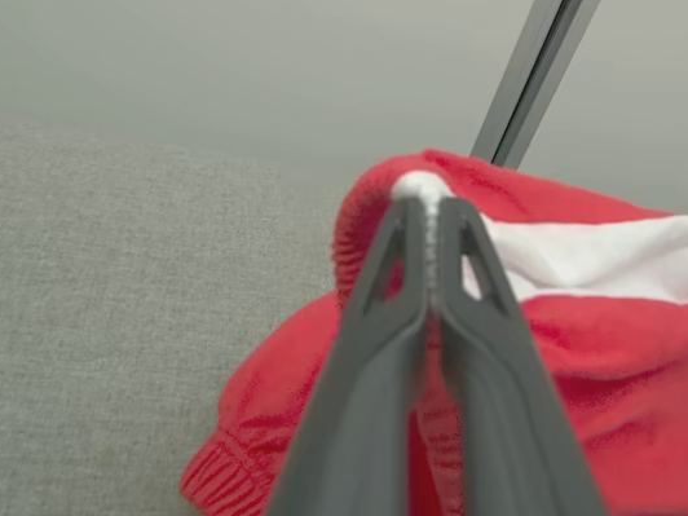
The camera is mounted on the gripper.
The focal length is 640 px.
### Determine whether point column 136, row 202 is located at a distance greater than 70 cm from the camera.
no

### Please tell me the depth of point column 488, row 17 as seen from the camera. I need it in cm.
59.8

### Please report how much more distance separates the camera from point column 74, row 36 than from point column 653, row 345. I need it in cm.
47.3

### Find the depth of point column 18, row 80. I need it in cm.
62.9

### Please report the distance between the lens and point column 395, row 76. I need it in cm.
63.6

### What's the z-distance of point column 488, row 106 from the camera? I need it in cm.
66.1

